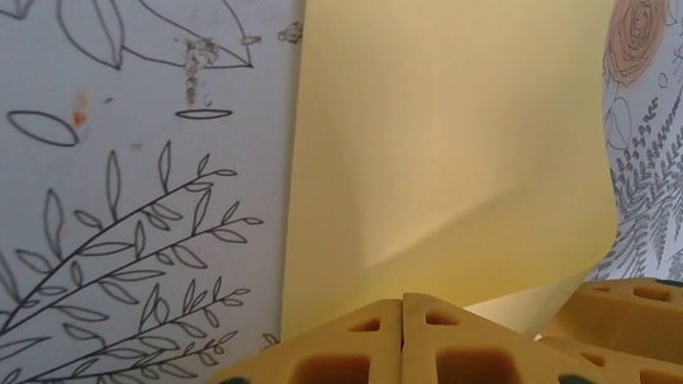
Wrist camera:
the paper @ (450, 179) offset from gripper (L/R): 1 cm right
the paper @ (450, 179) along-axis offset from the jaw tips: 3 cm
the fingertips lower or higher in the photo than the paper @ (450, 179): lower
